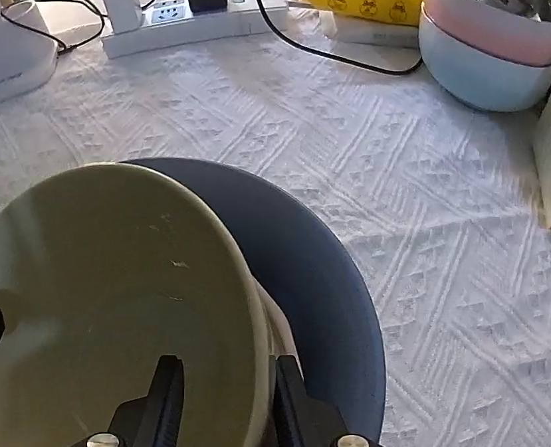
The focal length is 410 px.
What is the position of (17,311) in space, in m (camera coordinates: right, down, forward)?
(-0.093, 0.031, 0.124)

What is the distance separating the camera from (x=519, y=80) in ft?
0.786

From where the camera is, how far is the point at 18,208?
11.9 cm

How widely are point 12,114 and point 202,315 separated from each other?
1.072 feet

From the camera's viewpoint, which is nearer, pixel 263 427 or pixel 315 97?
pixel 263 427

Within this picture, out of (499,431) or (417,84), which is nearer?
(499,431)

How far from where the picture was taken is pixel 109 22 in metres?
0.371

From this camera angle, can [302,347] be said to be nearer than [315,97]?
Yes

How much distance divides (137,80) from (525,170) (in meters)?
0.327

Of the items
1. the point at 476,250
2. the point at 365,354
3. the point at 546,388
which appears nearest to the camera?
the point at 365,354

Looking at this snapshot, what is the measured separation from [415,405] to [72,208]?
6.77 inches

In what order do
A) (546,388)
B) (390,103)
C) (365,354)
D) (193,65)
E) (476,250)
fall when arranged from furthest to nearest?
1. (193,65)
2. (390,103)
3. (476,250)
4. (546,388)
5. (365,354)

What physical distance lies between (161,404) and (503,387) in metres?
0.175

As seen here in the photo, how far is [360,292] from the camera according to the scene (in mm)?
124

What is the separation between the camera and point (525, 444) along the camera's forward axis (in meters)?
0.156

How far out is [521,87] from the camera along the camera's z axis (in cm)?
24.5

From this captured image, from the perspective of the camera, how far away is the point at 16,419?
11.0 cm

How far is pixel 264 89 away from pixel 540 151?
0.221 metres

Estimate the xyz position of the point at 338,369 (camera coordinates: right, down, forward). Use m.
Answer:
(0.020, 0.043, 0.115)

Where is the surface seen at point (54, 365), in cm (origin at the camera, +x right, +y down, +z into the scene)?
(-8.1, 5.2, 12.8)

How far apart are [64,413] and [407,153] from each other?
0.253m

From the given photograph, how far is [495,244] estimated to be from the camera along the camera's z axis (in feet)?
0.740

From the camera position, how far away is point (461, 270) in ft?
0.710
